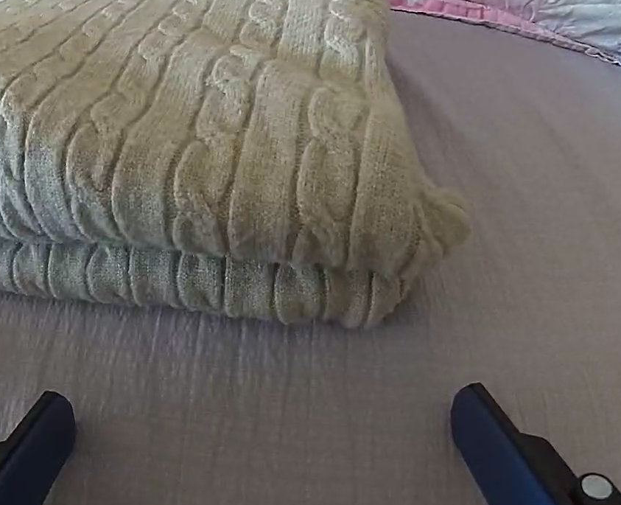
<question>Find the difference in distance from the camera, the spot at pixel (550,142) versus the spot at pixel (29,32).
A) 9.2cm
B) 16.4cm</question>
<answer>A)</answer>
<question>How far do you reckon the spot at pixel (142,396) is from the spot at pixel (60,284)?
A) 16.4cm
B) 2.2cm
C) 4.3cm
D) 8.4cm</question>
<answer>C)</answer>
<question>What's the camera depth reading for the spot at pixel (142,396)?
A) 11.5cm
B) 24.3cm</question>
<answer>A)</answer>
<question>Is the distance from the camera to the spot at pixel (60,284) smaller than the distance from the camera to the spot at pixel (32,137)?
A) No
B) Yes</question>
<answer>A)</answer>
